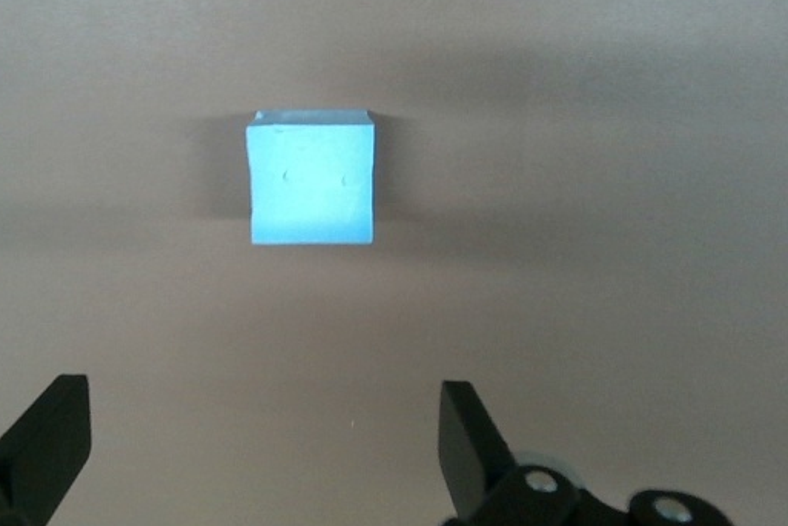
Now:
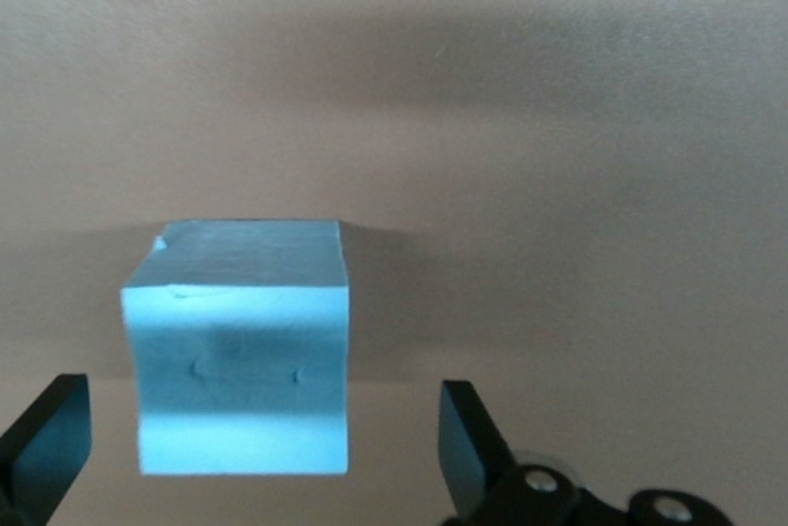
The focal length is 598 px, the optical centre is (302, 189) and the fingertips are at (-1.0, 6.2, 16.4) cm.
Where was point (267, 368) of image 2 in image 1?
[327, 175]
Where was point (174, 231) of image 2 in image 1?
[264, 112]
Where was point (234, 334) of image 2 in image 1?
[308, 154]
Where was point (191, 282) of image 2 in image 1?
[285, 123]
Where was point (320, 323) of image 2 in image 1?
[358, 147]
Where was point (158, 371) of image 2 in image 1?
[264, 176]
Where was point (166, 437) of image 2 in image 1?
[267, 221]
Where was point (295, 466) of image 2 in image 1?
[342, 238]
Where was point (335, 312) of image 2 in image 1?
[367, 140]
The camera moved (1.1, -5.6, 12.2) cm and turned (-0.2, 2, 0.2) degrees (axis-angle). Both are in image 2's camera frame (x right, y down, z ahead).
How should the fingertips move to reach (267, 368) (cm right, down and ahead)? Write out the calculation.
Same point in image 1: (327, 175)
Lens distortion: small
Without the rotation = (327, 175) rotated by (0.2, -2, -0.2) degrees = (306, 173)
Parallax in y = 173 - 368 = -195 px
Pixels from centre = 173 - 189 = -16 px
Depth = (focal length * move down - pixels from centre * move ahead) / parallax = (598 * (-5.6) - (-16) * 12.2) / (-195) = (-3348.8 - (-195.2)) / (-195) = -3153.6 / (-195) = 16.2 cm
Right of the camera = (x - centre x) * depth / focal length = (267 - 302) * 16.2 / 598 = -0.9 cm
Down from the camera = (y - centre y) * depth / focal length = (368 - 189) * 16.2 / 598 = 4.8 cm
Offset = (right, down, depth) - fingertips = (-0.9, 4.8, 16.2) - (-1.0, 6.2, 16.4) = (0.1, -1.4, -0.2) cm
Between the fingers? maybe
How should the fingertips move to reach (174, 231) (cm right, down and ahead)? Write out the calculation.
Same point in image 1: (264, 112)
Lens distortion: small
Without the rotation = (264, 112) rotated by (0.2, -2, -0.2) degrees = (243, 110)
Parallax in y = 110 - 231 = -121 px
Pixels from centre = 110 - 189 = -79 px
Depth = (focal length * move down - pixels from centre * move ahead) / parallax = (598 * (-5.6) - (-79) * 12.2) / (-121) = (-3348.8 - (-963.8)) / (-121) = -2385 / (-121) = 19.7 cm
Right of the camera = (x - centre x) * depth / focal length = (174 - 302) * 19.7 / 598 = -4.2 cm
Down from the camera = (y - centre y) * depth / focal length = (231 - 189) * 19.7 / 598 = 1.4 cm
Offset = (right, down, depth) - fingertips = (-4.2, 1.4, 19.7) - (-1.0, 6.2, 16.4) = (-3.2, -4.8, 3.3) cm
Between the fingers? no
